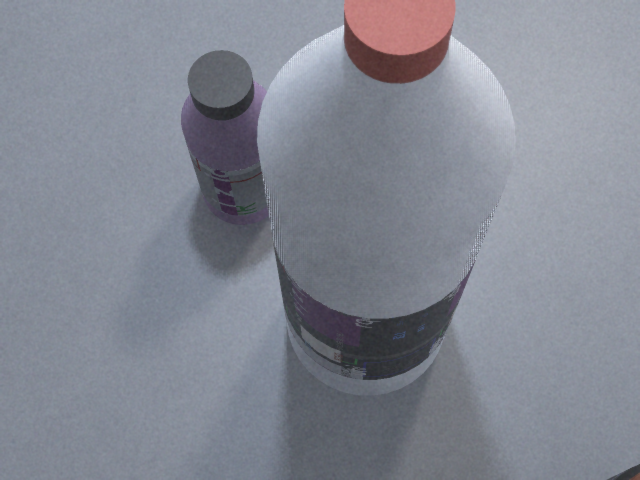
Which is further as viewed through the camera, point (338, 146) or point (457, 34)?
point (457, 34)

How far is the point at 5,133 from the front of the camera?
24.06 inches

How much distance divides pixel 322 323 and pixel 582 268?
0.661ft

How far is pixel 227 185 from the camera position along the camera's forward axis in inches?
21.08

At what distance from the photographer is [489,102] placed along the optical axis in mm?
330

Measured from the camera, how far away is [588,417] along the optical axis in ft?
1.804

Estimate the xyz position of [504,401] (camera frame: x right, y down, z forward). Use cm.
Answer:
(9.9, 8.7, 55.3)

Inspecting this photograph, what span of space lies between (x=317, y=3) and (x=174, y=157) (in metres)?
0.133

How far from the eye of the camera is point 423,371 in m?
0.554

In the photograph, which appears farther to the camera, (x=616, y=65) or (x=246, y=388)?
(x=616, y=65)

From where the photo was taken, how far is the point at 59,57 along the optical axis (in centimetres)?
62.8

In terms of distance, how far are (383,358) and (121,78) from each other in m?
0.259

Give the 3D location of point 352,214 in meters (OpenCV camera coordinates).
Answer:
(0.010, -0.008, 0.327)

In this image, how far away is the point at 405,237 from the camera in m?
0.332

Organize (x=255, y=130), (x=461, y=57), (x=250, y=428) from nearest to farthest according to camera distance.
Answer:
(x=461, y=57), (x=255, y=130), (x=250, y=428)

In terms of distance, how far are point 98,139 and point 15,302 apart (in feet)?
0.352

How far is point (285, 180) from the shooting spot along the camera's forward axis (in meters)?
0.337

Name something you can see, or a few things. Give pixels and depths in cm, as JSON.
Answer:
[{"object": "bottle", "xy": [225, 136], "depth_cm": 49.4}]
